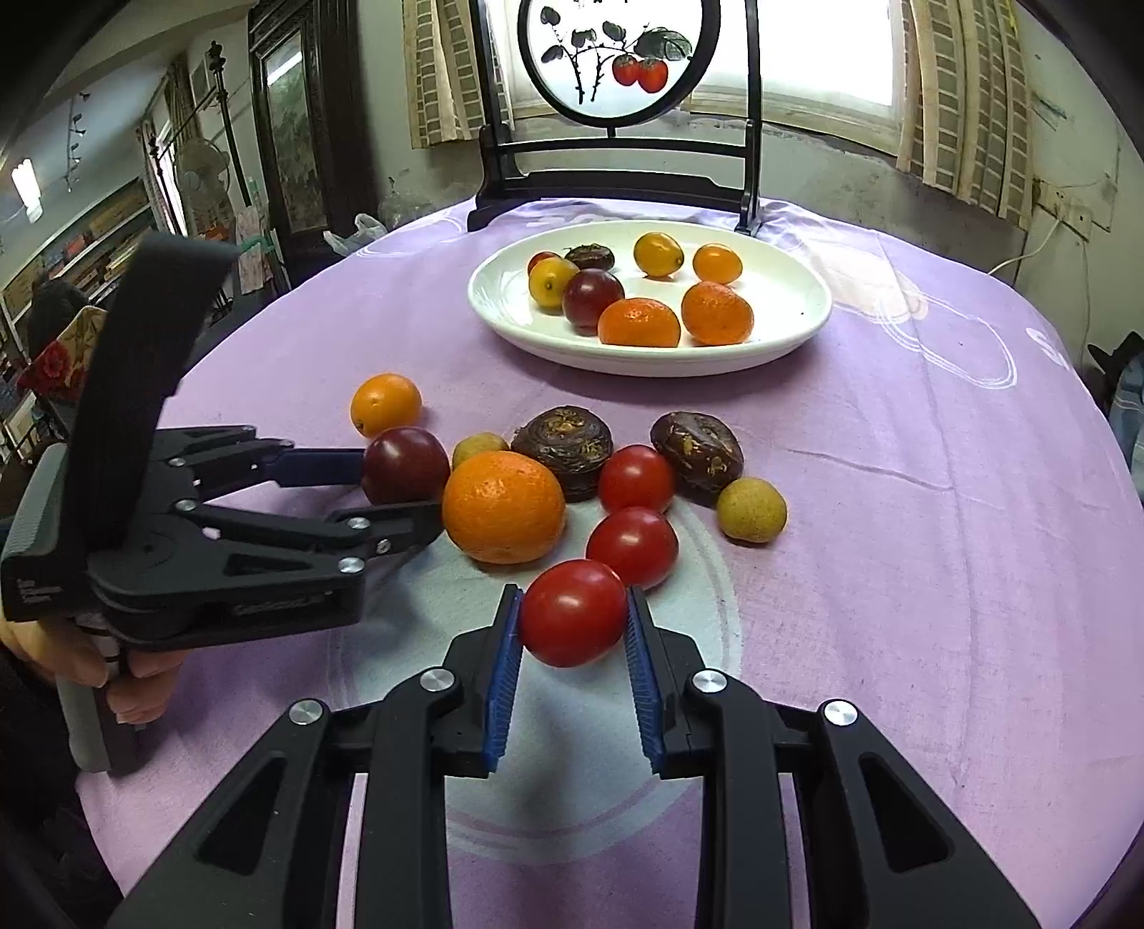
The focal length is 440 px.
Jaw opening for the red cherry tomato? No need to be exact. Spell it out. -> twenty-seven millimetres
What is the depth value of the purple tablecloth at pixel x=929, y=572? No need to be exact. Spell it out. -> one hundred forty-four millimetres
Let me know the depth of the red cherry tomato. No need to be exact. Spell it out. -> one hundred four millimetres
